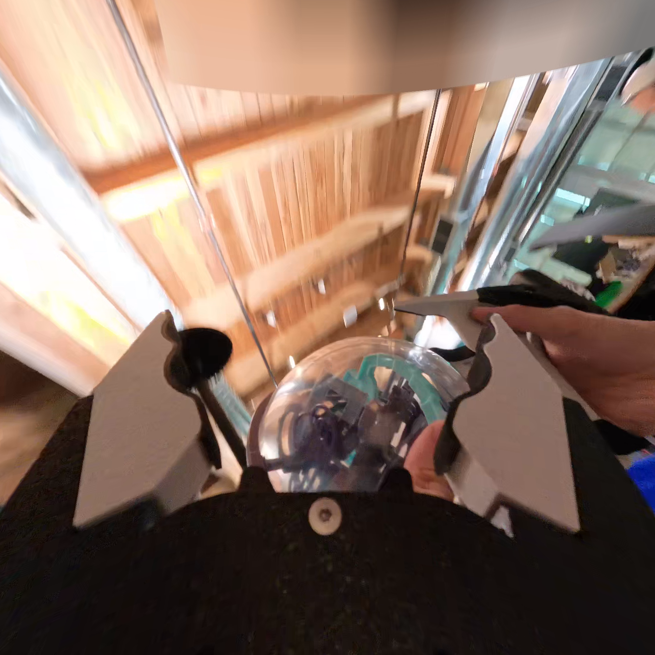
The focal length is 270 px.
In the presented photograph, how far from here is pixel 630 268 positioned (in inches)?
118.68

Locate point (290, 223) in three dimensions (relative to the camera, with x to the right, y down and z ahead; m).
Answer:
(-0.416, -1.156, 3.057)

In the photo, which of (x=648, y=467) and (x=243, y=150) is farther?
(x=243, y=150)

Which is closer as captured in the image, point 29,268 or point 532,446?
point 532,446

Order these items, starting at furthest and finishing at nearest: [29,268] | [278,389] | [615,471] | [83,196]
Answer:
[29,268]
[83,196]
[278,389]
[615,471]

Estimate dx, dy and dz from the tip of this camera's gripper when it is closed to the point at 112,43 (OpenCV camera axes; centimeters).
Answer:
(-120.8, -157.6, 138.8)

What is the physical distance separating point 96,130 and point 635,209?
2798 mm

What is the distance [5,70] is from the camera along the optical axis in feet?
3.194

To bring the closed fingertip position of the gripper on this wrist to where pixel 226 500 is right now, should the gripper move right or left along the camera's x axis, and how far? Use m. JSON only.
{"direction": "left", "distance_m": 0.019}

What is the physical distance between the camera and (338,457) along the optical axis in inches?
5.81

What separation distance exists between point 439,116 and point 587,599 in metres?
4.680

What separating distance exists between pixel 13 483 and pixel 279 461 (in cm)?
426.1

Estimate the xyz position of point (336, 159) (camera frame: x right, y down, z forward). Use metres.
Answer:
(0.097, -1.793, 2.939)

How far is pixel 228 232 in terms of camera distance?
8.684 ft

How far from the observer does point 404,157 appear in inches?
141.49

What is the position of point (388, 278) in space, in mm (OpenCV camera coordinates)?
(1049, -833, 4707)

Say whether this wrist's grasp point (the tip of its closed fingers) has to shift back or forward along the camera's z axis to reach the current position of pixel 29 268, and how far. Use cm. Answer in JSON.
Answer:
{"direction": "forward", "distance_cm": 129.7}

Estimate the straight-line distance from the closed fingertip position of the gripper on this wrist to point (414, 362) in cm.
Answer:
7.1

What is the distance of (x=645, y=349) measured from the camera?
172mm

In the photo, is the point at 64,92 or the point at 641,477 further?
the point at 64,92

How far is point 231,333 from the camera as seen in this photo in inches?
136.37

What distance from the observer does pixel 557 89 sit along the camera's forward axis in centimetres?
410.9

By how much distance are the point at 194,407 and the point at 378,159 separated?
153.59 inches

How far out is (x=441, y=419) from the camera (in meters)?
0.149

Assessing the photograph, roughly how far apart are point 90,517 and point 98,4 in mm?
2494

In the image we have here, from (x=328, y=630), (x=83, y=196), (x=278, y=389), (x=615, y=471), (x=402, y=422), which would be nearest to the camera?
(x=328, y=630)

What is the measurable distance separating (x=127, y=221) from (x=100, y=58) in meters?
0.921
